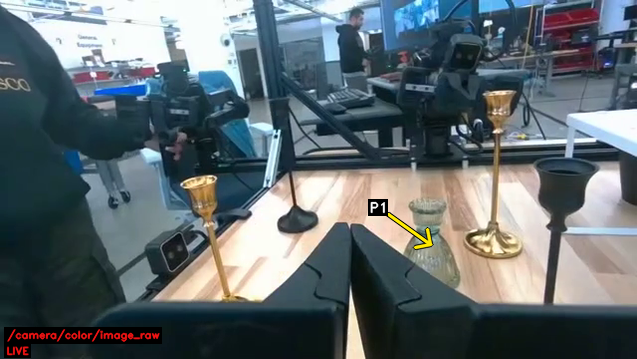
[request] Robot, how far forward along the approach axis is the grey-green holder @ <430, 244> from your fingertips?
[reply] 8in.
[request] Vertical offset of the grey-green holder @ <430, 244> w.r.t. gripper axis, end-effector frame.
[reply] Down by 5in.
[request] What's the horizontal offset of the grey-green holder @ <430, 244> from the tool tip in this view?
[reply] Right by 4in.
